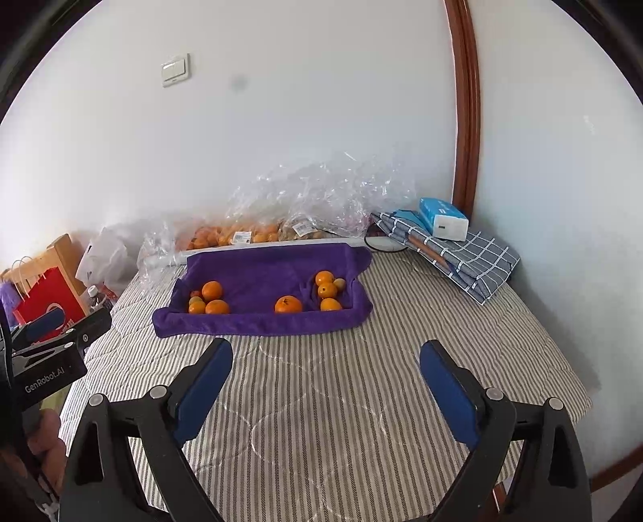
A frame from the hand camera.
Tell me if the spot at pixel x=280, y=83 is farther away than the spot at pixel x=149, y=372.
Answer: Yes.
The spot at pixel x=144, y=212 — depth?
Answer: The z-distance from the camera to the spot at pixel x=144, y=212 is 61.2cm.
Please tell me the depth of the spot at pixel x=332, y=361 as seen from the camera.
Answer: From the lens, the spot at pixel x=332, y=361 is about 32.4cm away.
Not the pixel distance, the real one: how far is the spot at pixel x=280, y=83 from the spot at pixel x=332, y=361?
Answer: The spot at pixel x=280, y=83 and the spot at pixel x=332, y=361 are 63.3cm apart.
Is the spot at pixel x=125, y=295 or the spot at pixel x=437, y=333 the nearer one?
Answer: Comparing how far the spot at pixel x=125, y=295 and the spot at pixel x=437, y=333 are from the camera, the nearer is the spot at pixel x=437, y=333.
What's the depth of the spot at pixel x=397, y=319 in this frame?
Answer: The spot at pixel x=397, y=319 lies at roughly 38.2cm from the camera.
